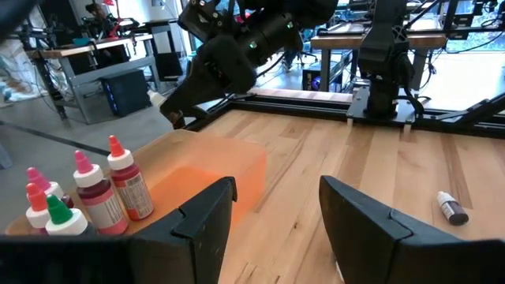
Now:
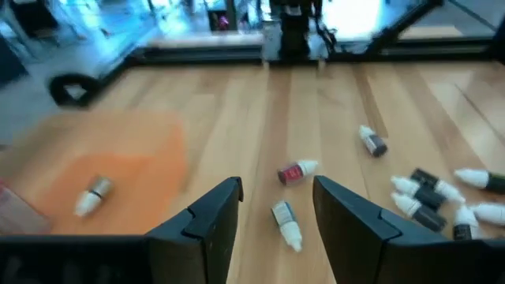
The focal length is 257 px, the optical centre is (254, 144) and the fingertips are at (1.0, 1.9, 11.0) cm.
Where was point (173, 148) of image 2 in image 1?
[254, 175]
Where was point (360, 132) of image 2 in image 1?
[439, 197]
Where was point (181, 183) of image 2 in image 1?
[255, 205]
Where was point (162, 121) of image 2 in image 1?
[249, 153]
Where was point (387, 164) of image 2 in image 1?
[466, 233]
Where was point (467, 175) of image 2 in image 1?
out of view
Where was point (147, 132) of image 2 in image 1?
[237, 157]
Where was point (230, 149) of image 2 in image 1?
[303, 187]
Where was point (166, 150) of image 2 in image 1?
[247, 176]
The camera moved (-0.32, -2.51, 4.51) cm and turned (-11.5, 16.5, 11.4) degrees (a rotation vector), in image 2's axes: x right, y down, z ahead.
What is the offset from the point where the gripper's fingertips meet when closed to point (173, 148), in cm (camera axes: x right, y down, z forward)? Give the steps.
Match in image 1: (254, 175)
Lens distortion: small
Without the rotation = (254, 175) rotated by (11.5, -16.5, -11.4) degrees = (180, 130)
Disparity in y = 130 - 148 = -18 px
Pixels from centre = 130 - 144 = -14 px
Depth = (focal length * move down - pixels from centre * move ahead) / disparity = (257 * (-2.51) - (-14) * 4.51) / (-18) = (-645.07 - (-63.14)) / (-18) = -581.93 / (-18) = 32.3 cm
Right of the camera = (x - centre x) * depth / focal length = (173 - 254) * 32.3 / 257 = -10.2 cm
Down from the camera = (y - centre y) * depth / focal length = (148 - 144) * 32.3 / 257 = 0.5 cm
Offset = (right, down, depth) - fingertips = (-10.2, 0.5, 32.3) - (1.0, 1.9, 11.0) = (-11.2, -1.4, 21.3) cm
Would the fingertips close on that exact spot? no
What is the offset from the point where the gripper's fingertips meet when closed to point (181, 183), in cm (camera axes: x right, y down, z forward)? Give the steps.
Match in image 1: (255, 205)
Lens distortion: small
Without the rotation = (255, 205) rotated by (11.5, -16.5, -11.4) degrees = (187, 160)
Disparity in y = 160 - 183 = -23 px
Pixels from centre = 160 - 144 = 16 px
Depth = (focal length * move down - pixels from centre * move ahead) / disparity = (257 * (-2.51) - 16 * 4.51) / (-23) = (-645.07 - 72.16) / (-23) = -717.23 / (-23) = 31.2 cm
Right of the camera = (x - centre x) * depth / focal length = (181 - 254) * 31.2 / 257 = -8.9 cm
Down from the camera = (y - centre y) * depth / focal length = (183 - 144) * 31.2 / 257 = 4.7 cm
Offset = (right, down, depth) - fingertips = (-8.9, 4.7, 31.2) - (1.0, 1.9, 11.0) = (-9.9, 2.8, 20.2) cm
Would the fingertips close on that exact spot? no
